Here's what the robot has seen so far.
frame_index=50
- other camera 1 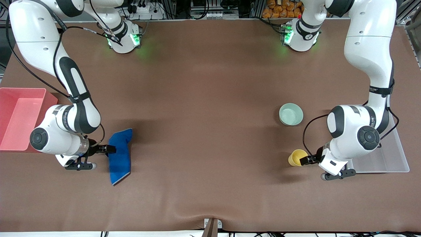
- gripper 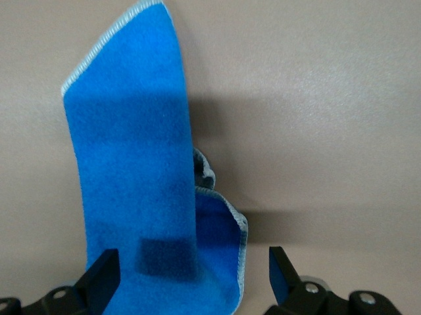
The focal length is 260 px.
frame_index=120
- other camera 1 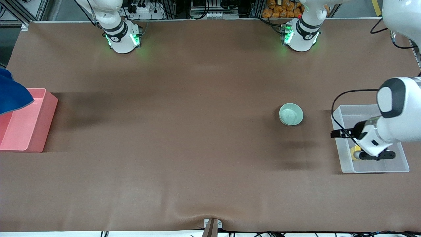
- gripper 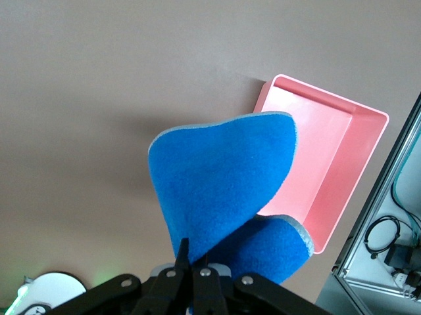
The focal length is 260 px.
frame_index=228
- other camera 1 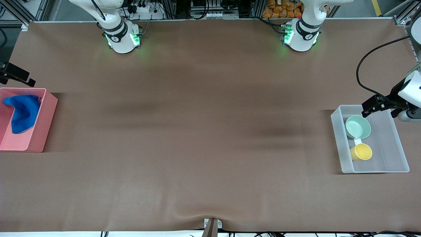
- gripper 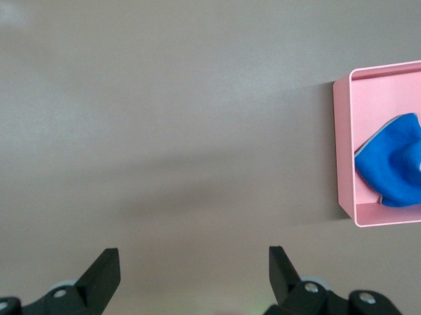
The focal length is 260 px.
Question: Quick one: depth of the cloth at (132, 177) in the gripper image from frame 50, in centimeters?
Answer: Approx. 17.2 cm.

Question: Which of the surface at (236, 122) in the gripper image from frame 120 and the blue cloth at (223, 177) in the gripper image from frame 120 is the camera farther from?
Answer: The surface at (236, 122) in the gripper image from frame 120.

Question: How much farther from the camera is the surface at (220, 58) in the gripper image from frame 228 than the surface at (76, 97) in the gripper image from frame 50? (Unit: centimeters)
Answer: 40.8 cm.

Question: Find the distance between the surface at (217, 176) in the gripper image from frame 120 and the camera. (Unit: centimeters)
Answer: Approx. 15.8 cm.

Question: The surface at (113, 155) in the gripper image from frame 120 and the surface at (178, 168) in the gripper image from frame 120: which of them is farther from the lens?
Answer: The surface at (113, 155) in the gripper image from frame 120.

